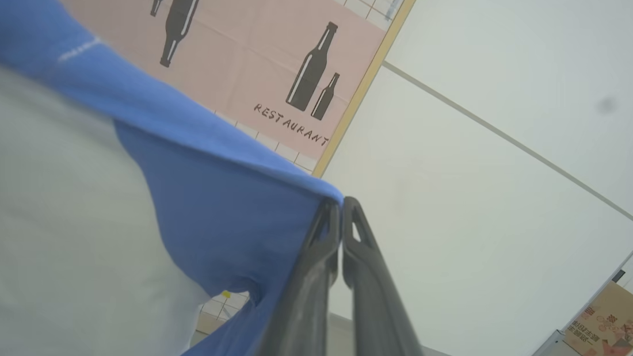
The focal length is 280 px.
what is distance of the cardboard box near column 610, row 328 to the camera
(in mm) 1810 mm
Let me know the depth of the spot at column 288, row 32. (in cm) 56.8 cm
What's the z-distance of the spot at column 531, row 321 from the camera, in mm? 1007 mm
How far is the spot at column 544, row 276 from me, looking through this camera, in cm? 93.8 cm
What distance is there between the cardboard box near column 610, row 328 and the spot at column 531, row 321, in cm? 158.5 cm
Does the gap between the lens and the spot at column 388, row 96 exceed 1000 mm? No
